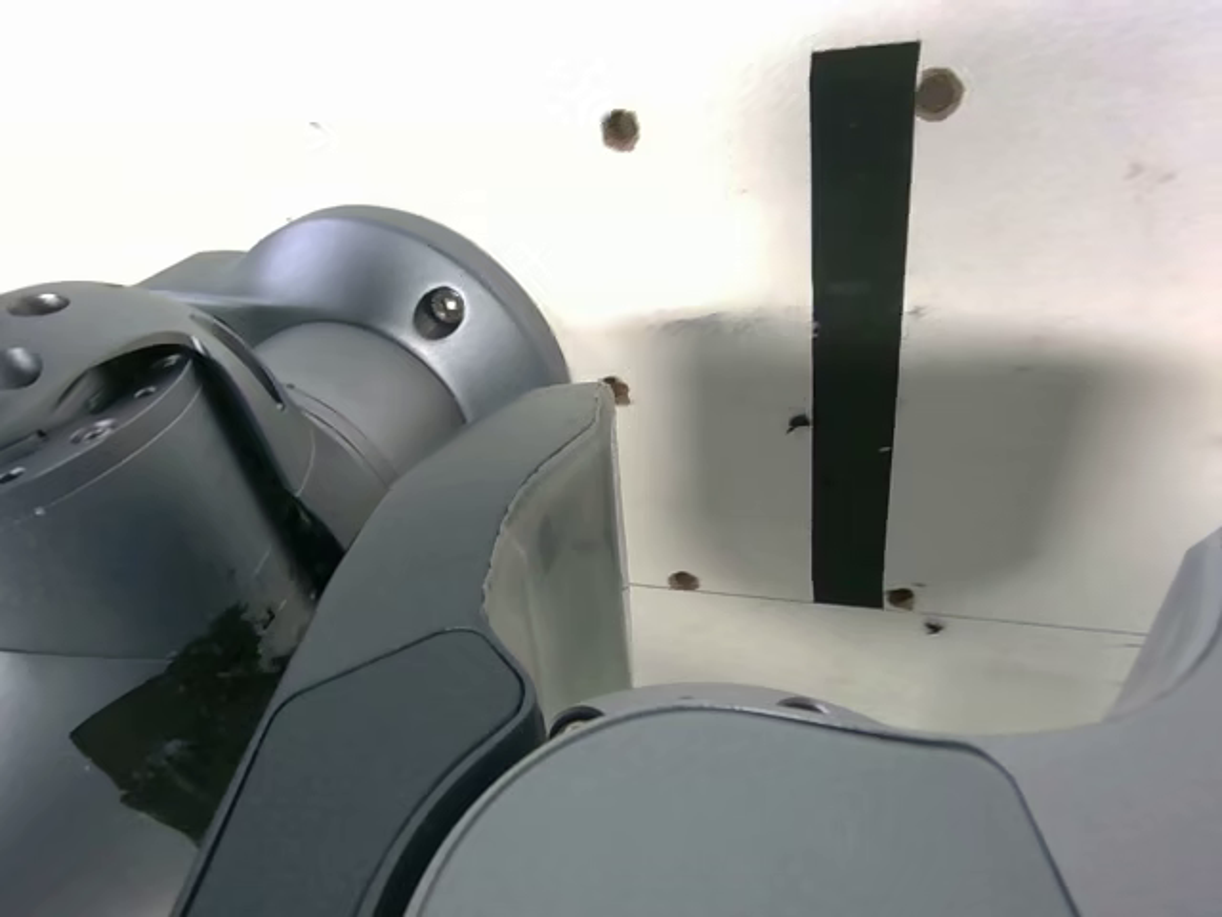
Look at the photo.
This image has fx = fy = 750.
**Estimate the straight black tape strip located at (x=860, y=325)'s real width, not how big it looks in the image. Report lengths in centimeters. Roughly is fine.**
2 cm.

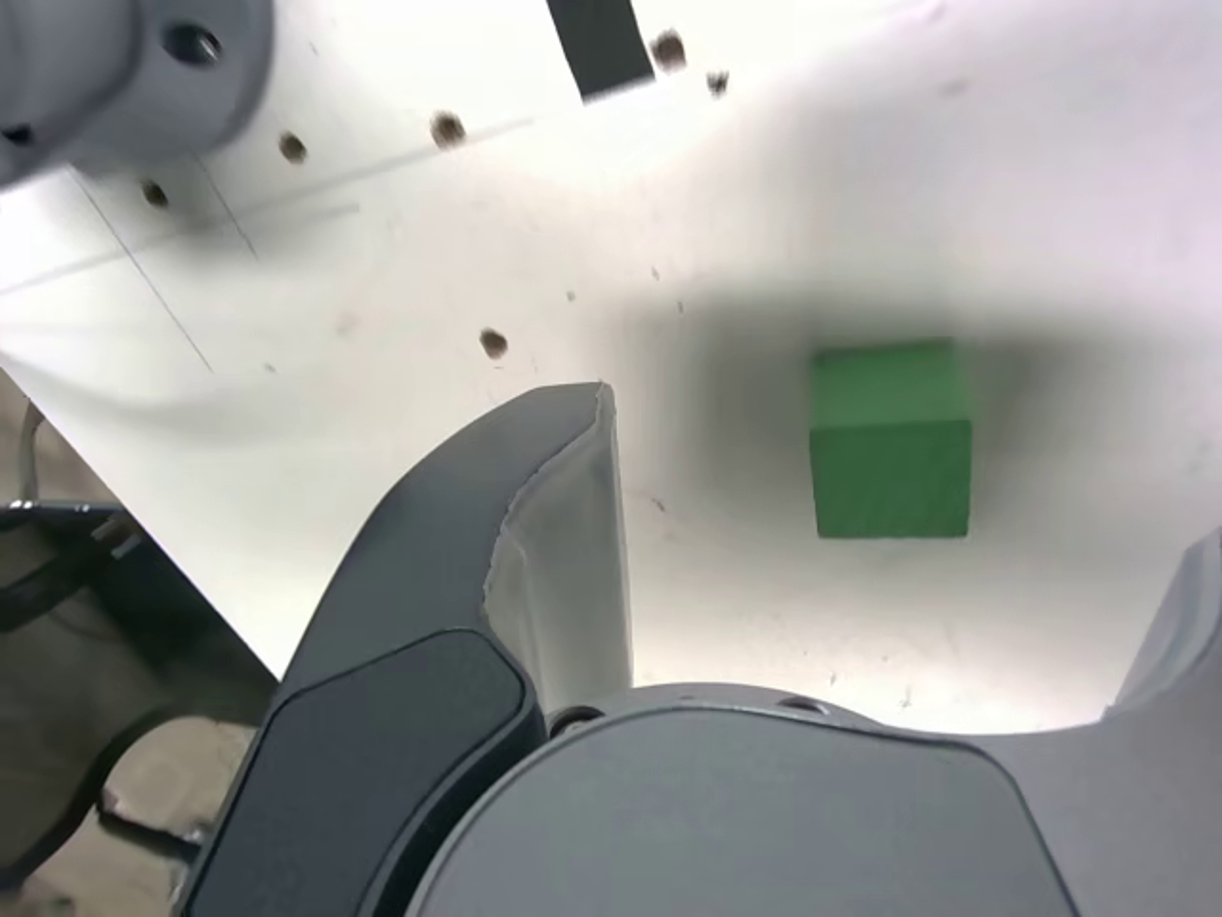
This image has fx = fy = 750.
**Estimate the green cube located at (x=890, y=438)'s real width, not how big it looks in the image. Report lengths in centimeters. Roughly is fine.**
4 cm.

